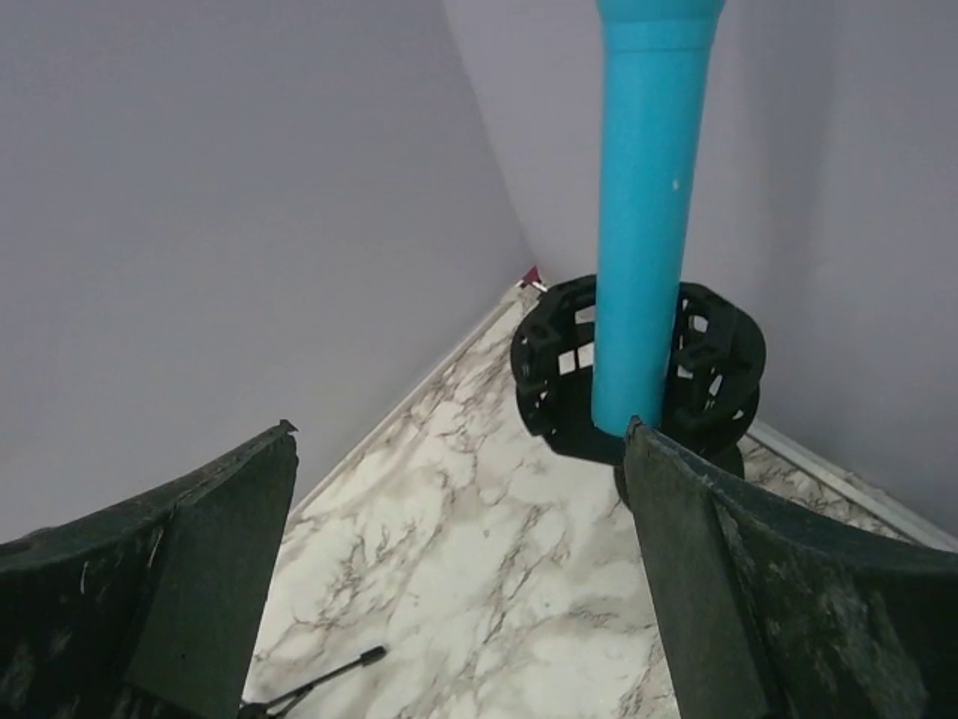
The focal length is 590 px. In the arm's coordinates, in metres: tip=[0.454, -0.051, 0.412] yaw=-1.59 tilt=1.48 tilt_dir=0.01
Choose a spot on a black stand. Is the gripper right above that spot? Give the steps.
Black stand: pixel (367, 658)
Going straight down, the gripper lands at: (635, 658)
Gap right in the image ~ -0.228 m
Gap up in the image ~ 0.011 m
Image right, in the arm's axes = (cos(yaw), sin(yaw)) = (cos(-1.59), sin(-1.59)) = (-0.019, -1.000)
Image up, in the arm's axes = (-sin(yaw), cos(yaw)) = (1.000, -0.019)
Move = gap right * image right + gap up * image up = -0.228 * (-0.019, -1.000) + 0.011 * (1.000, -0.019) = (0.015, 0.228) m
Goal = tip + move = (0.454, -0.051) + (0.015, 0.228) = (0.469, 0.177) m
Length of the move = sqrt(0.015**2 + 0.228**2) = 0.228 m
Lined up (within 0.02 m)? 0.228 >= 0.02, so no
